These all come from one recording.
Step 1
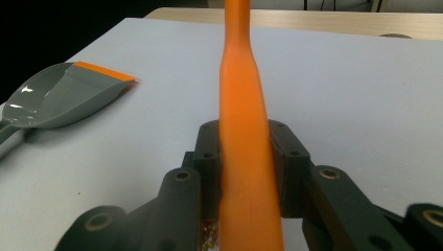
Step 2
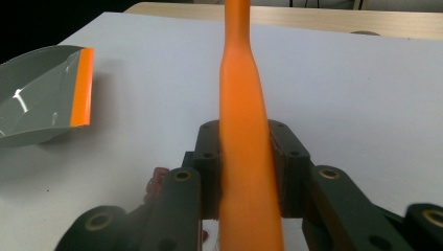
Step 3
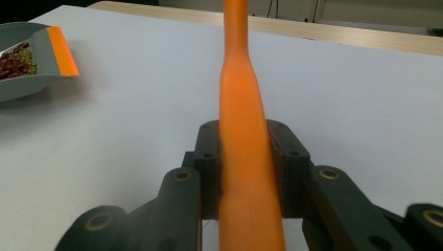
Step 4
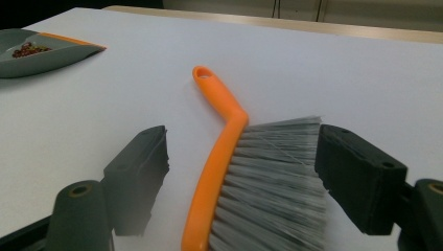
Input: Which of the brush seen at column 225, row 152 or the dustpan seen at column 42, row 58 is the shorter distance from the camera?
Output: the brush
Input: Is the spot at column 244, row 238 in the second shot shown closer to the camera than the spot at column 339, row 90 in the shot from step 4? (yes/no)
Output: yes
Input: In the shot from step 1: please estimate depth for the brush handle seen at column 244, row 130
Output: 86 mm
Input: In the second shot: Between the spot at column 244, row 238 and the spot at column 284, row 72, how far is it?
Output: 232 mm
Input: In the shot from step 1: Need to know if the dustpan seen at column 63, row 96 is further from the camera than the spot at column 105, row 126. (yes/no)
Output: yes
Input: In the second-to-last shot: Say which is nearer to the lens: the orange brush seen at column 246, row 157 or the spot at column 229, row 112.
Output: the orange brush seen at column 246, row 157
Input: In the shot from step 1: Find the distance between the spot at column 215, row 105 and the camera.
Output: 271 mm
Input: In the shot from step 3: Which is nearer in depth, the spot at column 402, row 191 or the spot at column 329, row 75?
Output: the spot at column 402, row 191
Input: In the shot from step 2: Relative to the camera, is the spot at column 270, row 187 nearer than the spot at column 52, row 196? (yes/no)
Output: yes
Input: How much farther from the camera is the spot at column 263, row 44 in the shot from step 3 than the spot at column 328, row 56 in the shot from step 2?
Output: 56 mm
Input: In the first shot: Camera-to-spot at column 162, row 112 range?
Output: 286 mm
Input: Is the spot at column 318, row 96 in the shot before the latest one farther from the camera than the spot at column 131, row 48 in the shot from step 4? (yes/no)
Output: no
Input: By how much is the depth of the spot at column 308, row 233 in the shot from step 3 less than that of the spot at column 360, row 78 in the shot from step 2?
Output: 167 mm
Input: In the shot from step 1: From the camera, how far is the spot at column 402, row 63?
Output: 243 mm
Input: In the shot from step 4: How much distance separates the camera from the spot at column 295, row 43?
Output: 315 mm
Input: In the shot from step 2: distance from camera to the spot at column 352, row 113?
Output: 212 mm
